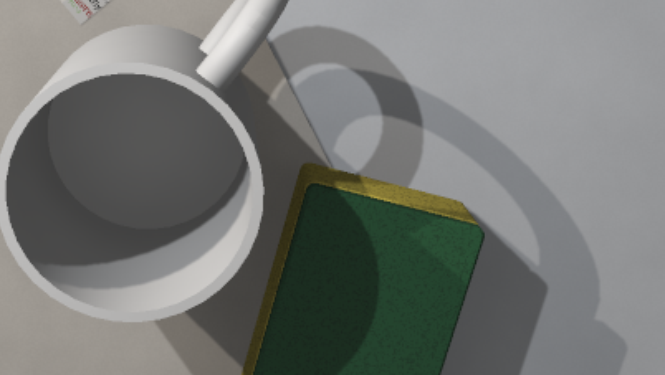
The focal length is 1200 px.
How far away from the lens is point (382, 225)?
383 millimetres

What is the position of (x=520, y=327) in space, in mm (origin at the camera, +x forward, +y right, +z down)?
(437, 66, 50)

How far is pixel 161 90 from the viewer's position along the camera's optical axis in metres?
0.397

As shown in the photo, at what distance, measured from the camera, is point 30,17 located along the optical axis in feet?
1.282

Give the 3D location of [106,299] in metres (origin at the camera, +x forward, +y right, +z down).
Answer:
(0.337, -0.064, 0.032)

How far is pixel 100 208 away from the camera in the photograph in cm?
40.5

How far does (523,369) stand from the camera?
0.441 meters

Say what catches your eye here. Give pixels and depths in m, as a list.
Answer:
- mug [141,166]: 0.403 m
- sponge [356,321]: 0.391 m

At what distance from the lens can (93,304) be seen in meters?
0.331

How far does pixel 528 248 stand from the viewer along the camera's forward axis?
429 mm

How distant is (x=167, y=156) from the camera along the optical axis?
403 millimetres
